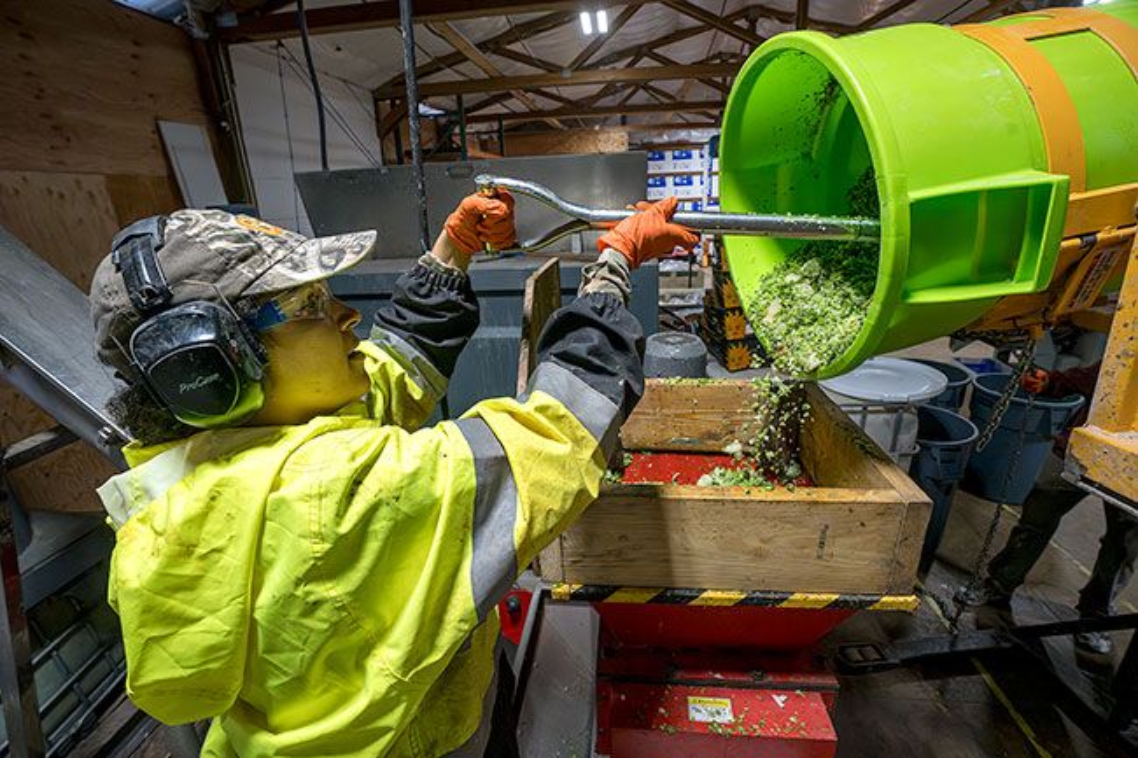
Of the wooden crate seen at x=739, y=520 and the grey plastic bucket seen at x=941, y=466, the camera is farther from the grey plastic bucket.
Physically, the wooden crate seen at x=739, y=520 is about 2.7 feet in length.
